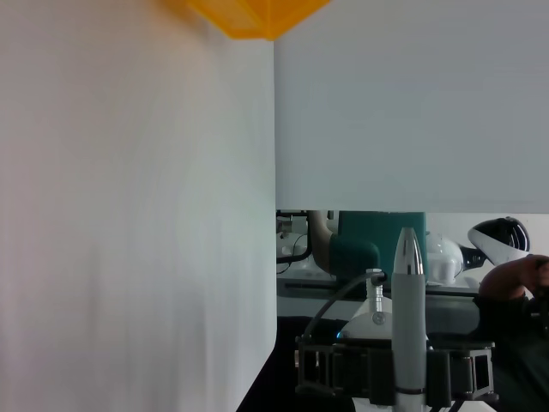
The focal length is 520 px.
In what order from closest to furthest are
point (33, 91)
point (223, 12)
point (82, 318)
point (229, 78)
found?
point (33, 91) < point (82, 318) < point (223, 12) < point (229, 78)

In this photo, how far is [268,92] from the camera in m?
0.722

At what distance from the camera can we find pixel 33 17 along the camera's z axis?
246 millimetres

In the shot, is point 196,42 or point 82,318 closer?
point 82,318

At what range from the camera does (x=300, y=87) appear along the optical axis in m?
0.772

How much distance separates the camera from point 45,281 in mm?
256

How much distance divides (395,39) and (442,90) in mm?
97

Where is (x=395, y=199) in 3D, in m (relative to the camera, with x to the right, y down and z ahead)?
(0.186, -0.013, 0.763)

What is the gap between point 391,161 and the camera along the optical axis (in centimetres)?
75.5

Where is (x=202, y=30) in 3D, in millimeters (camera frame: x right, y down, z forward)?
(-59, -158, 466)

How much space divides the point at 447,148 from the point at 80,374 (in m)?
0.595

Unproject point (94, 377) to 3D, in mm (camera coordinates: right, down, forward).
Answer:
(-99, 96, 299)

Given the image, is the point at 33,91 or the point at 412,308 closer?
the point at 33,91

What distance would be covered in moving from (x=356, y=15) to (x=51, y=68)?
0.568m

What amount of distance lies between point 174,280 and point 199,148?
121 mm

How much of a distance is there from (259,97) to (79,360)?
1.497ft

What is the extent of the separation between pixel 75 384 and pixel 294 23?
33.0 centimetres

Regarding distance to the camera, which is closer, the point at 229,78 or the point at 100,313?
the point at 100,313

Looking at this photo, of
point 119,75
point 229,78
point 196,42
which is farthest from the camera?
point 229,78

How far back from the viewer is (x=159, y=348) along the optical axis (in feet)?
1.253

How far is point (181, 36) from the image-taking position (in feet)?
1.376

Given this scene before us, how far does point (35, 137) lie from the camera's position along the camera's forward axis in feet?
0.813

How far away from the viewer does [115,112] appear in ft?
1.049
